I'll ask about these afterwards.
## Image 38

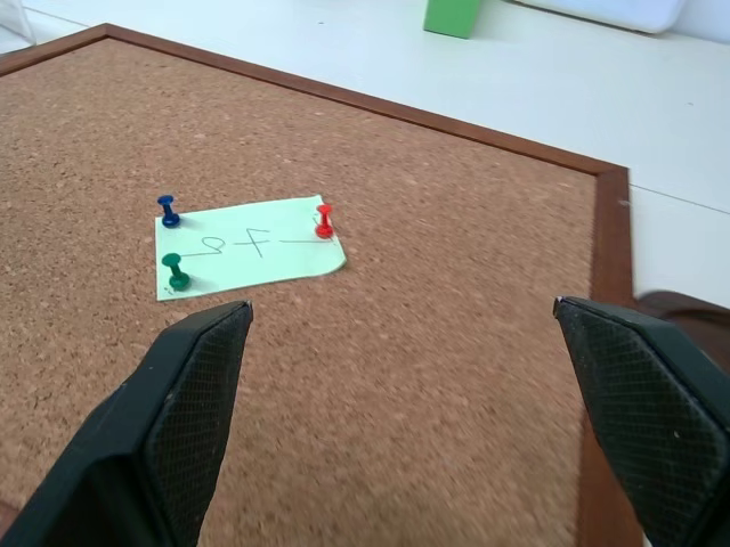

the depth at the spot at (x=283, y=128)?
26.5 cm.
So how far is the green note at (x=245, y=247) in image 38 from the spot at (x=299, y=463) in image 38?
9.5 cm.
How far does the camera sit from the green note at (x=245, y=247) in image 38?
19.1 cm.
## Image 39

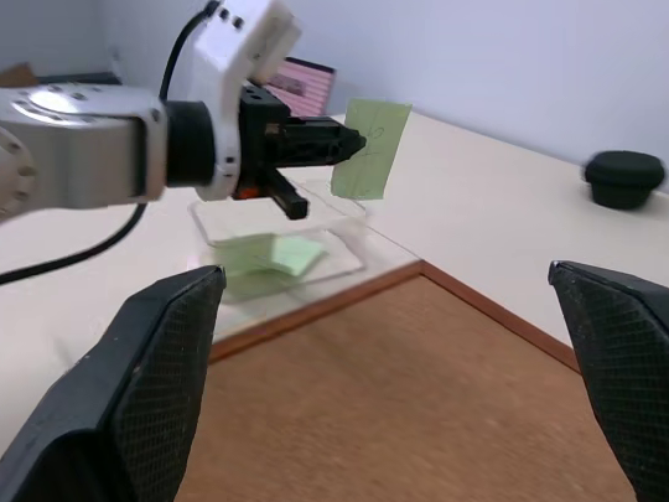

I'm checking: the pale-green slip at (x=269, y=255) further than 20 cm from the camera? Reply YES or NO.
YES.
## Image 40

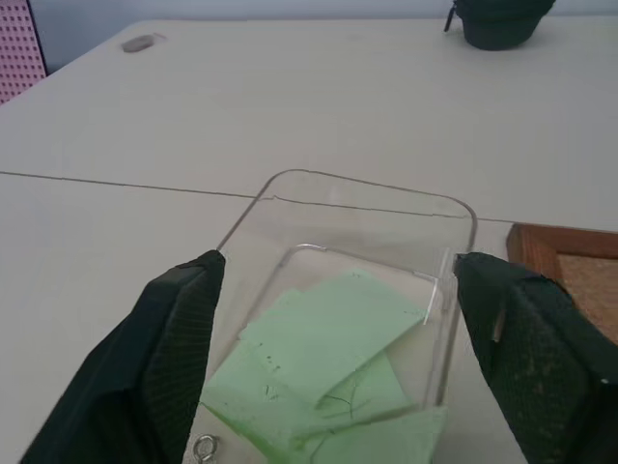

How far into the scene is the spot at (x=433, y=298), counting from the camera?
20.3 cm.
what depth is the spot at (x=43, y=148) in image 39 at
21.3 cm.
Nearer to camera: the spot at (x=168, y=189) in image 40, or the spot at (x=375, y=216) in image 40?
The spot at (x=375, y=216) in image 40.
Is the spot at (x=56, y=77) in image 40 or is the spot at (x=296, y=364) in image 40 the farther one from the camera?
The spot at (x=56, y=77) in image 40.
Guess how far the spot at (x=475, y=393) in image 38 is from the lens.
15.3 cm.
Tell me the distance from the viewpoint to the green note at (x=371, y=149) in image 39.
34.7 cm.
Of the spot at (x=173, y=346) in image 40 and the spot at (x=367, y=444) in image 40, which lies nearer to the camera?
The spot at (x=173, y=346) in image 40.
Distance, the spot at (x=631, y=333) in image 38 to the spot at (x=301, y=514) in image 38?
9.5 cm.
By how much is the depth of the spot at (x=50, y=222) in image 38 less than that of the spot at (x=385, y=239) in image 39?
30.9 cm.
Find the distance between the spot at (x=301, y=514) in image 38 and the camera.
12.1 cm.
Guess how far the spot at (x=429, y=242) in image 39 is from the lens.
49.8 cm.
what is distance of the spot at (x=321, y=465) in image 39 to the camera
26.1 cm.
